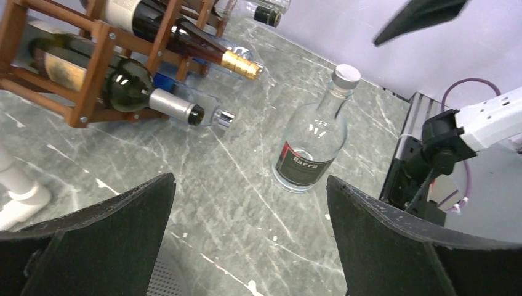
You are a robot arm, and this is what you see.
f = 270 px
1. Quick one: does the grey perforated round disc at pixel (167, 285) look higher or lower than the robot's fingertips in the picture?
lower
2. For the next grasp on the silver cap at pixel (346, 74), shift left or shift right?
right
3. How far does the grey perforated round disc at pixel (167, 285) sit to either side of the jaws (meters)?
0.103 meters to the left
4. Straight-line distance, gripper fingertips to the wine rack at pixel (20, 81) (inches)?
14.2 inches
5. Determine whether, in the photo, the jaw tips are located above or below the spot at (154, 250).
above
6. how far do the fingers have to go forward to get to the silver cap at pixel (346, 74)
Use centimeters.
18.7 centimeters
